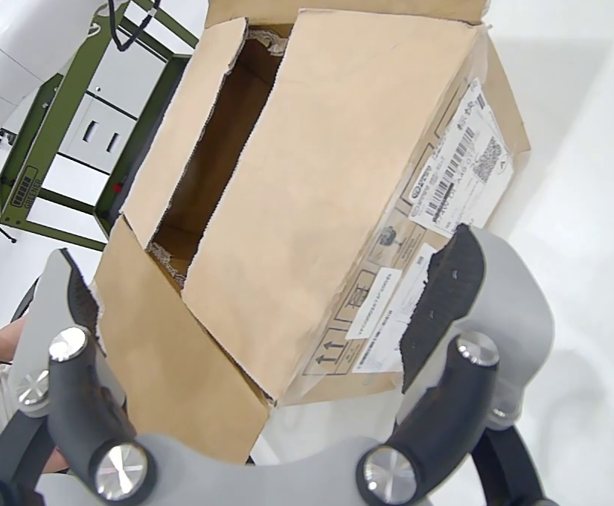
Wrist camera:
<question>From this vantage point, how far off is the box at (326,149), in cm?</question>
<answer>21.4</answer>
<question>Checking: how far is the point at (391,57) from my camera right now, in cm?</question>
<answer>20.2</answer>
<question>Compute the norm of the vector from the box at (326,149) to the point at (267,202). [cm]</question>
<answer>5.1</answer>
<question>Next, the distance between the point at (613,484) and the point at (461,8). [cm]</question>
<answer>30.1</answer>
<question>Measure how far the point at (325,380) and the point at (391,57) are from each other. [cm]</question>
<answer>19.9</answer>
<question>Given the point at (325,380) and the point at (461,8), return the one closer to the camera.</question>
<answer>point at (461,8)</answer>
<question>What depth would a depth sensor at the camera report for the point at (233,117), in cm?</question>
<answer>42.1</answer>
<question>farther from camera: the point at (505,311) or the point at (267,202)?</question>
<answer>point at (267,202)</answer>
